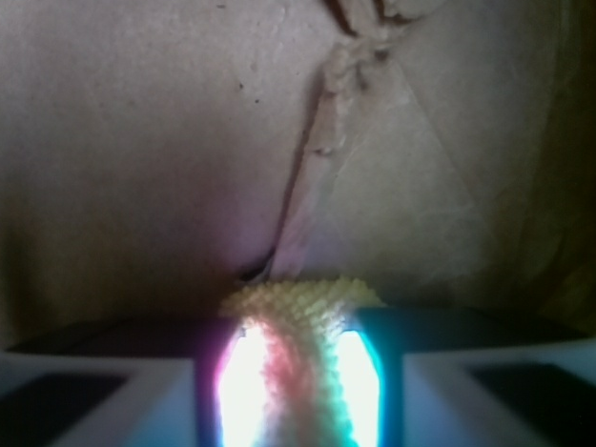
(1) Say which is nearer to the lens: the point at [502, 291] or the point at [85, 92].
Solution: The point at [85, 92] is closer.
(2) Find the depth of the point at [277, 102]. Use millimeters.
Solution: Estimated at 54 mm.
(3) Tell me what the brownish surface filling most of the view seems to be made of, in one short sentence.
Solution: It seems to be made of cardboard or thick brown paper.
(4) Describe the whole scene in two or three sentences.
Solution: A dim, brownish surface that looks like cardboard or paper fills most of the view, with a torn, ragged strip running down it. At the bottom, a yellowish, textured object sits between the dark gripper parts, with very bright, overexposed patches tinged pink and cyan.
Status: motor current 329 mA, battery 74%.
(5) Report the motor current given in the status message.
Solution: 329 mA
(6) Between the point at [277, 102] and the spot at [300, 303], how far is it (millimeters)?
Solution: Looks like 38 mm.
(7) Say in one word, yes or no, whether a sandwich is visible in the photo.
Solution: No
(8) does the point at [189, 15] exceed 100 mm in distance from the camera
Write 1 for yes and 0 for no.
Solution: 0
